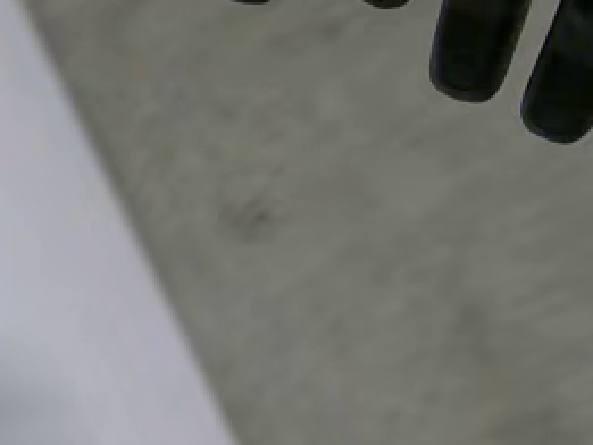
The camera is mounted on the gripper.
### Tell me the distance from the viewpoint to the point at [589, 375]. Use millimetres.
499 millimetres.

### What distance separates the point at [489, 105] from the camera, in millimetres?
527 millimetres.

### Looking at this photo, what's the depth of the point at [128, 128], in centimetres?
58.0 centimetres.

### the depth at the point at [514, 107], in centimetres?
52.3 centimetres.

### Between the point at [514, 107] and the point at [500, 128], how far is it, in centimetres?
1.3 centimetres.

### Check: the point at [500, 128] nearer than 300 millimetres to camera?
Nope.

